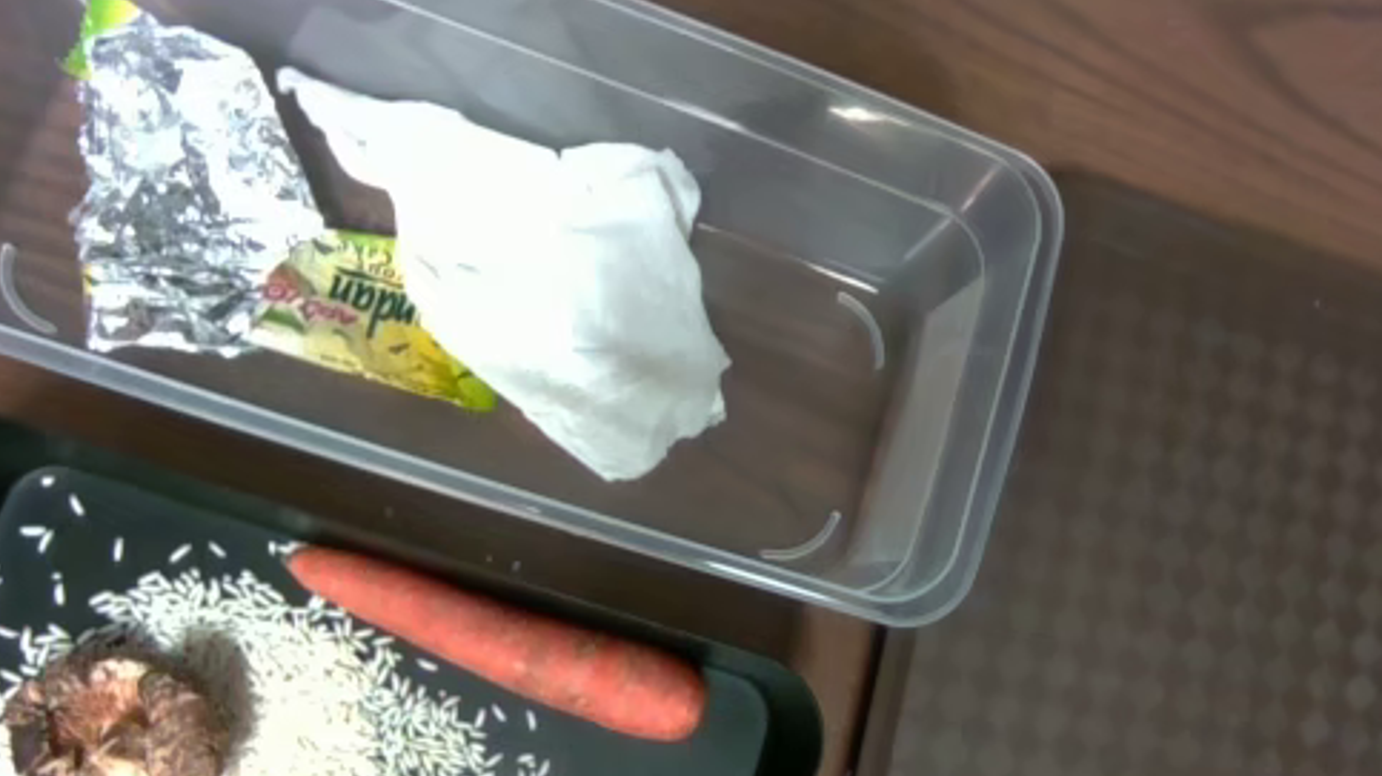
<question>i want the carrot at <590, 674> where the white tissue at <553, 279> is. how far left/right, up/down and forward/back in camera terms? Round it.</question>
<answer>0.01m to the left; 0.12m up; 0.01m forward.</answer>
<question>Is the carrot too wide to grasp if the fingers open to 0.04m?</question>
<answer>No.</answer>
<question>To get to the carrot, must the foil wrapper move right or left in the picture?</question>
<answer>Right.</answer>
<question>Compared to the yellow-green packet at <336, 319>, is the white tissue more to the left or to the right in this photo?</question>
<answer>Right.</answer>
